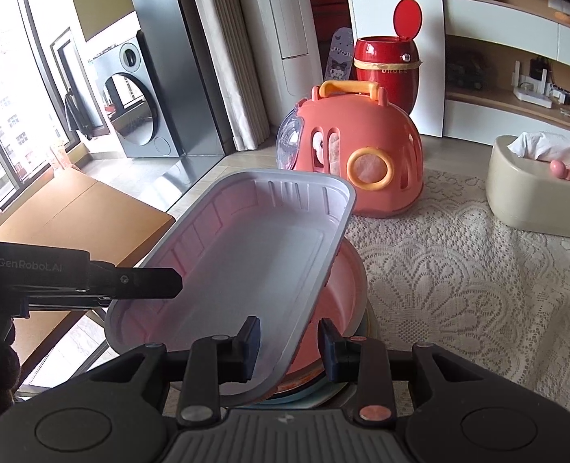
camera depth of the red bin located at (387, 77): 99.1 centimetres
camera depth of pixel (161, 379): 7.2 centimetres
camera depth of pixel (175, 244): 18.9 centimetres
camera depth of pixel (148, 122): 163.1 centimetres
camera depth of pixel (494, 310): 27.9 centimetres
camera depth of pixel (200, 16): 111.7 centimetres
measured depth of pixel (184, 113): 151.2 centimetres
